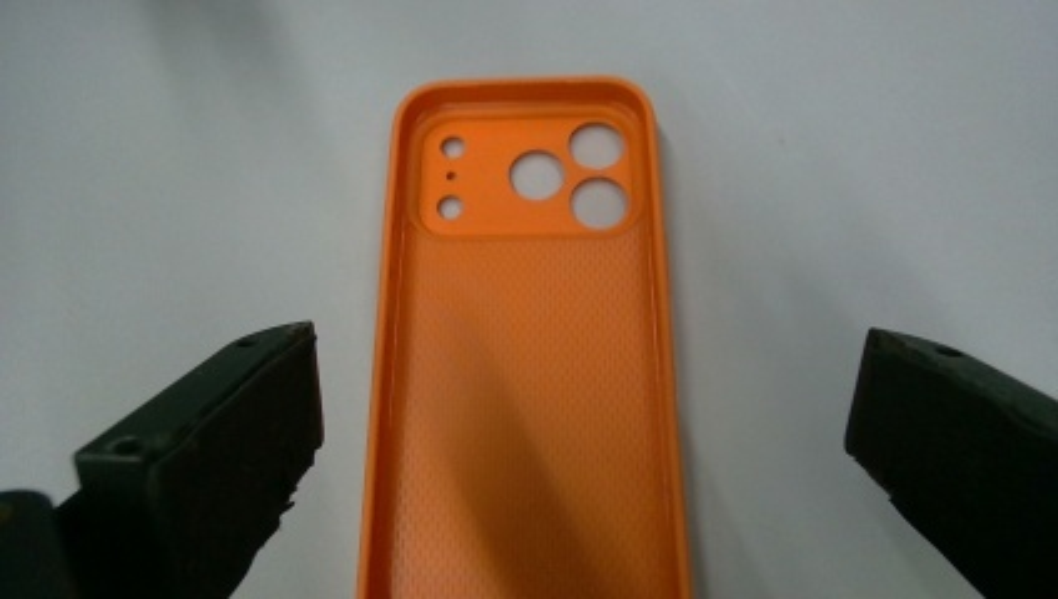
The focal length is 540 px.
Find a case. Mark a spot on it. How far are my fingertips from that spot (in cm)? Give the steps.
Where the fingertips would meet: at (571, 331), depth ≈ 11.2 cm
Case: at (532, 375), depth ≈ 14.5 cm
Ahead = object depth - fingertip depth = 14.5 - 11.2 = 3.3 cm
Right of the fingertips ≈ -0.8 cm
Down from the fingertips ≈ 1.4 cm
Straight-line distance = √(ahead² + right² + down²) = √(3.3² + (-0.8)² + 1.4²) = 3.7 cm
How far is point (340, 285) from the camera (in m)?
0.16
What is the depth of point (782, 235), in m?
0.16
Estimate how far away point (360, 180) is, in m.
0.17
